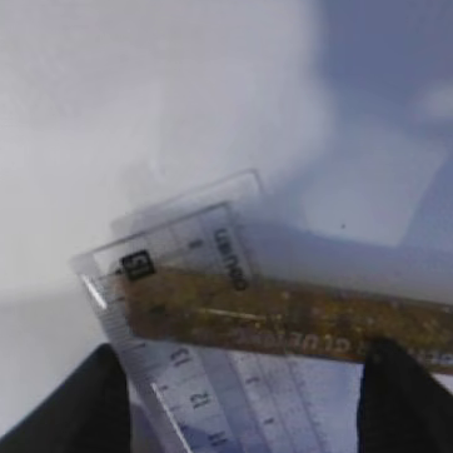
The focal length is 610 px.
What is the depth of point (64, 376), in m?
0.131
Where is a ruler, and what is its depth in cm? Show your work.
Location: (229, 413)
Opposite edges: (155, 430), (299, 372)
Size in pixels = √((299 - 155)² + (430 - 372)²) = 155 px
Actual size ≈ 3.3 cm
Distance from the camera = focal length · actual size / size in pixels = 610 · 3.3 / 155 = 13.0 cm
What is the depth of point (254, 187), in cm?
12.2
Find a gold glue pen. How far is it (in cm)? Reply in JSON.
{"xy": [260, 315], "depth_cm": 12.0}
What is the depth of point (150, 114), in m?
0.116
